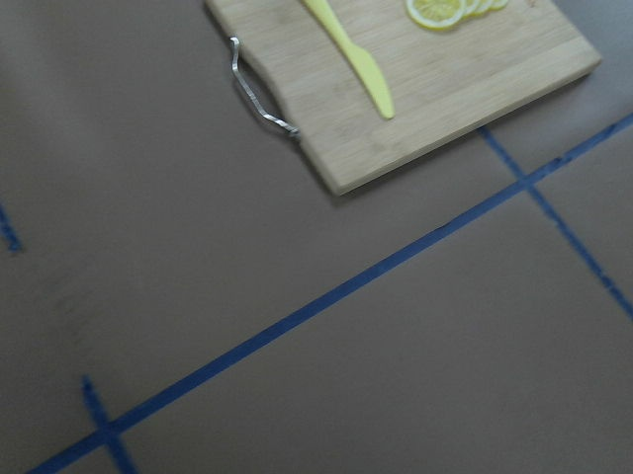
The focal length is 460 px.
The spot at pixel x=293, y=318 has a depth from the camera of 348mm.
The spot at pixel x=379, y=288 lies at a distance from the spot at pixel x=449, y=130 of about 159mm.
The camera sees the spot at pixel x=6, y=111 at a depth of 371mm.
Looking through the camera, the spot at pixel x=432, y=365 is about 351mm away.
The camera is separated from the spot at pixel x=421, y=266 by 378mm.
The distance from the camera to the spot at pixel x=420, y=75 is 425mm.
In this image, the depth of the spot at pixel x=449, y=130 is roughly 411mm.
